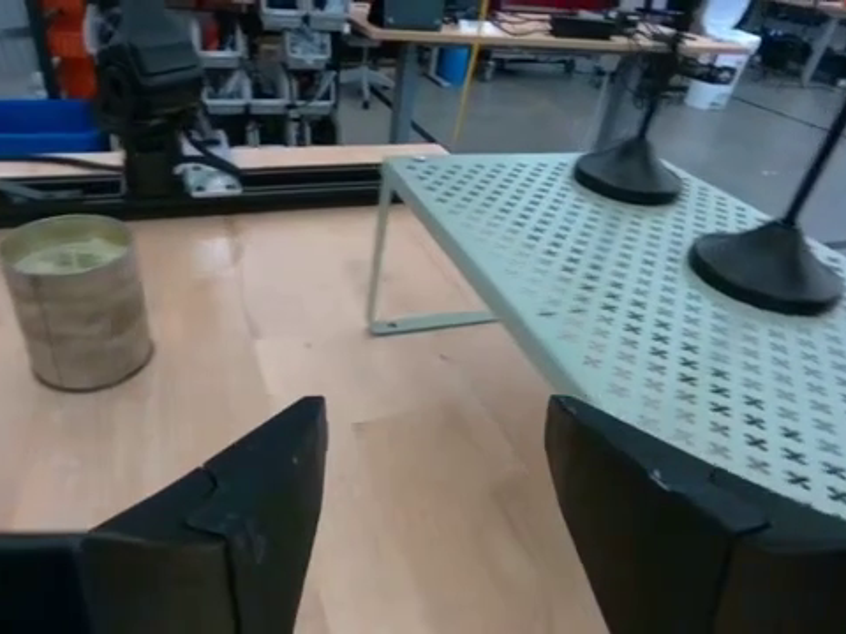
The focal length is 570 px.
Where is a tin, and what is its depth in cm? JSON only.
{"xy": [78, 300], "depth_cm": 32.7}
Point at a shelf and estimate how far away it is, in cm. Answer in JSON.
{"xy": [640, 335], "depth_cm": 23.1}
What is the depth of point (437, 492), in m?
0.33
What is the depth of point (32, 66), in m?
2.28
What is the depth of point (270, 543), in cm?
7.2
